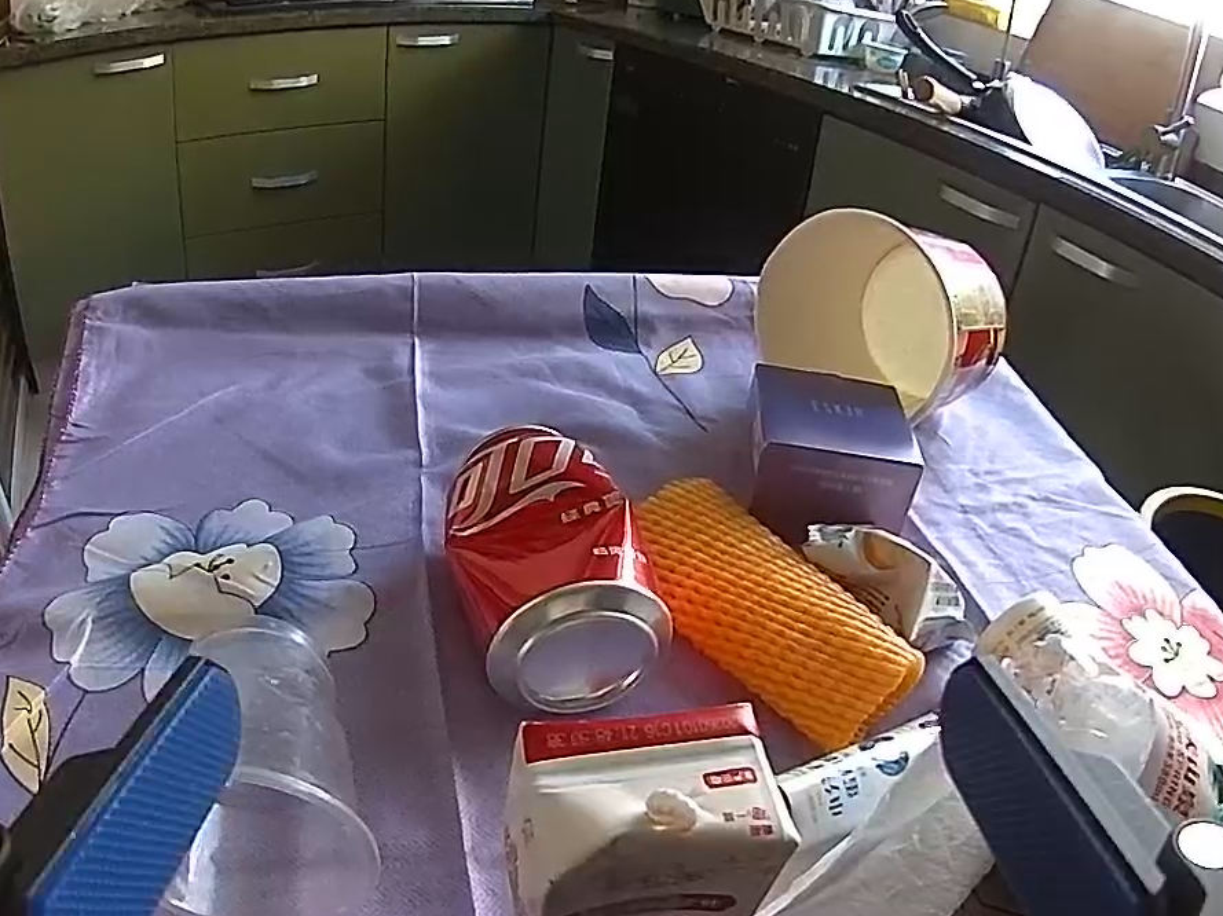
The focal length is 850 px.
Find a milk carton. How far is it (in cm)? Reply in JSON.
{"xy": [651, 831], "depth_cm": 14.0}
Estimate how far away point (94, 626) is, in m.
0.30
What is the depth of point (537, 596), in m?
0.27
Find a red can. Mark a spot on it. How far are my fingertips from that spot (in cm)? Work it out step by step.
Where the fingertips would meet: at (585, 652), depth ≈ 13.1 cm
Red can: at (544, 552), depth ≈ 30.1 cm
Forward = object depth - fingertip depth = 30.1 - 13.1 = 17.0 cm
Right of the fingertips ≈ -1.5 cm
Down from the fingertips ≈ 0.8 cm
Straight-line distance = √(forward² + right² + down²) = √(17.0² + (-1.5)² + 0.8²) = 17.1 cm
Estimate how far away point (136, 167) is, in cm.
151.0
